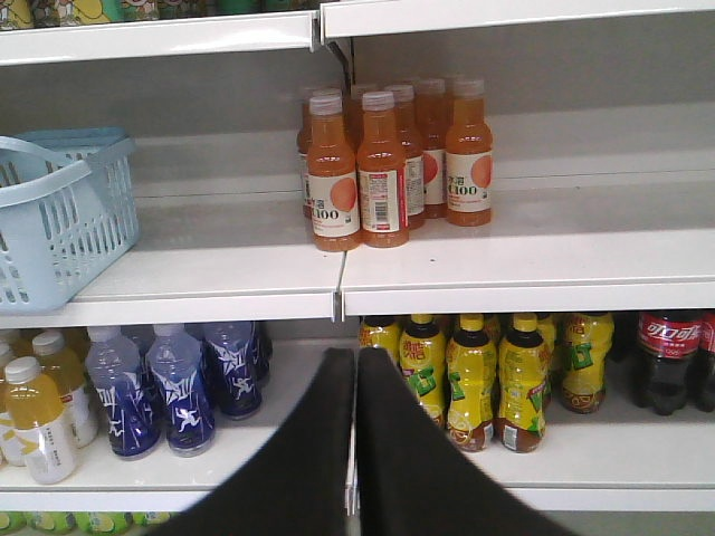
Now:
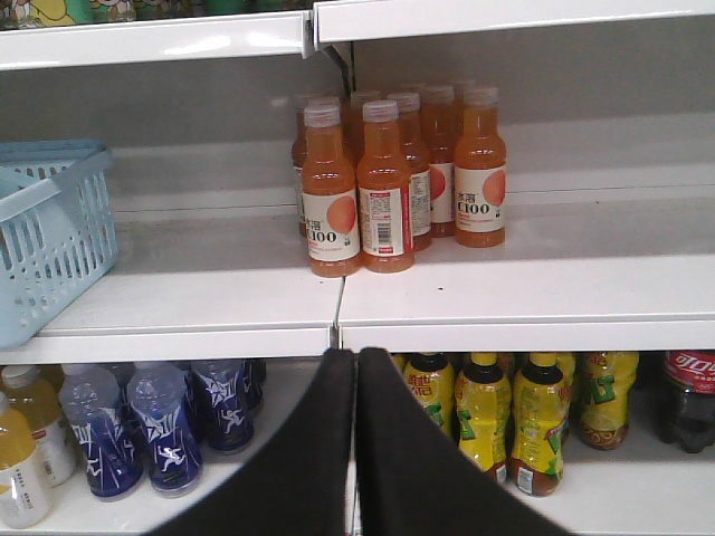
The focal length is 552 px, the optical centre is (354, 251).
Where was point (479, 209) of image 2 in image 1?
[468, 191]
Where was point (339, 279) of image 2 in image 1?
[340, 253]
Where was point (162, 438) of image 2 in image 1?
[180, 400]
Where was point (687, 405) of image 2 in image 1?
[658, 371]
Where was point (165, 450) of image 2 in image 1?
[182, 412]
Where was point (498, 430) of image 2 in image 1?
[485, 390]
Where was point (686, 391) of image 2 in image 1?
[658, 357]
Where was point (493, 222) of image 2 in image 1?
[480, 203]
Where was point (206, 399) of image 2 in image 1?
[218, 369]
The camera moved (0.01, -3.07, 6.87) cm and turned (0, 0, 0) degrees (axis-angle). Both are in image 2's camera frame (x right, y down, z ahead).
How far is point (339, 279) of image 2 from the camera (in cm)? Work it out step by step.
Same point in image 1: (340, 253)
Lens distortion: small
Corrected for the turn = (340, 253) rotated by (0, 0, 0) degrees = (340, 253)
Shift in y = 253 - 279 = -26 px
Pixels from centre = 253 - 251 = 2 px
Depth = (focal length * move down - pixels from centre * move ahead) / shift = (552 * (-3.07) - 2 * 6.87) / (-26) = (-1694.64 - 13.74) / (-26) = -1708.38 / (-26) = 65.7 cm
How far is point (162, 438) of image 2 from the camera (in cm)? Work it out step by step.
Same point in image 1: (180, 400)
Lens distortion: small
Corrected for the turn = (180, 400) rotated by (0, 0, 0) degrees = (180, 400)
Shift in y = 400 - 438 = -38 px
Pixels from centre = 400 - 251 = 149 px
Depth = (focal length * move down - pixels from centre * move ahead) / shift = (552 * (-3.07) - 149 * 6.87) / (-38) = (-1694.64 - 1023.63) / (-38) = -2718.27 / (-38) = 71.5 cm
